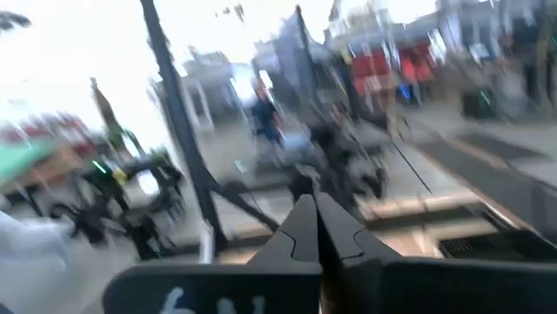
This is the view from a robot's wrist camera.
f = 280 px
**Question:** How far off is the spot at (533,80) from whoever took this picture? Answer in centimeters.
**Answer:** Estimated at 404.5 centimeters.

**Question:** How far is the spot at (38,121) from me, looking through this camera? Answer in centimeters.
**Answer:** About 320.5 centimeters from the camera.

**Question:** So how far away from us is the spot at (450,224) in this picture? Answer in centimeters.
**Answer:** Depth: 74.1 centimeters.

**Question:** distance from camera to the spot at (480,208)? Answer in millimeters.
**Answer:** It's about 750 millimeters away.

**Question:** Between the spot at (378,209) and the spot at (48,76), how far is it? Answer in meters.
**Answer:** Around 4.091 meters.

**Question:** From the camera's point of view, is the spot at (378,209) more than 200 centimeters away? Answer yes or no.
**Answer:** No

